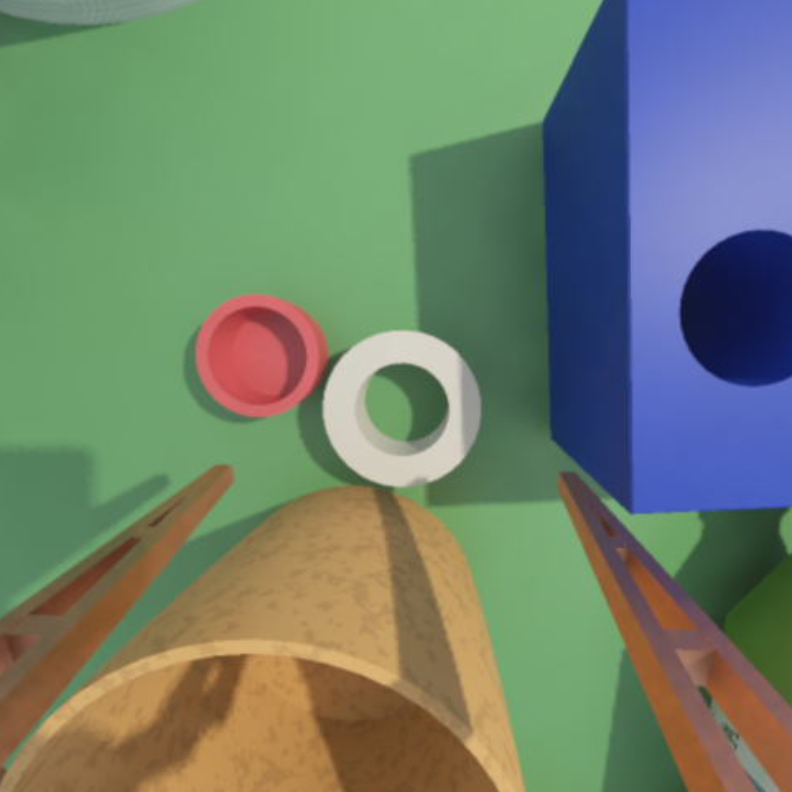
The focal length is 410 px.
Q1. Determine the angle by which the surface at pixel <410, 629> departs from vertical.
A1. about 2 deg

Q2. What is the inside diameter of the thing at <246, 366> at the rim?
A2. about 3.3 centimetres

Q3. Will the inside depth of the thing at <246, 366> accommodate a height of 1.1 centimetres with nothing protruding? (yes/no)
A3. yes

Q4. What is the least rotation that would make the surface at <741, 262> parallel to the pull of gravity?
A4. about 0 deg

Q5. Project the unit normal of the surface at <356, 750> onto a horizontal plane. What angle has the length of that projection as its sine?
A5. about 86 deg

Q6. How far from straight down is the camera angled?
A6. about 11 deg

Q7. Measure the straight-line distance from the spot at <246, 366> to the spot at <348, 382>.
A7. about 4.5 centimetres

